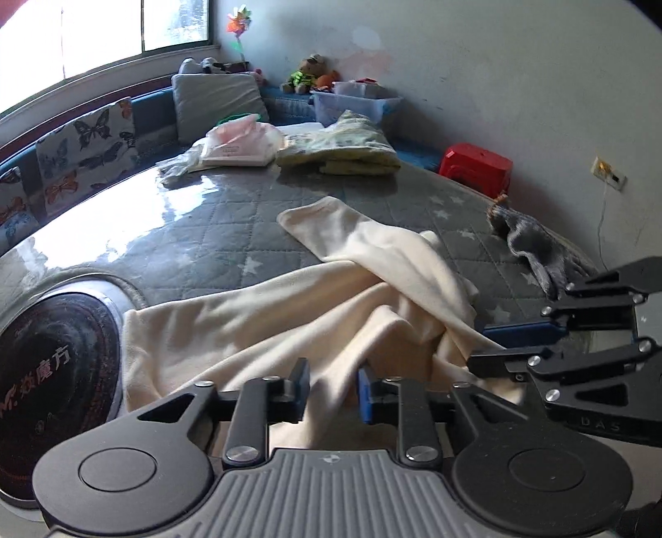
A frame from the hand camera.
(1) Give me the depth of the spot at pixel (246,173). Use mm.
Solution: 439mm
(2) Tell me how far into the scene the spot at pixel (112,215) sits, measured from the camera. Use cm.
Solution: 35.4cm
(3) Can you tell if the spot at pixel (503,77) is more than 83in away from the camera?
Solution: no
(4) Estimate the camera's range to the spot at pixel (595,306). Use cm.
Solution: 12.6cm
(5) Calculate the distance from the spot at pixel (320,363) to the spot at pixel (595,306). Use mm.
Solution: 166mm
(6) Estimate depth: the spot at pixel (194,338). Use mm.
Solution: 202mm
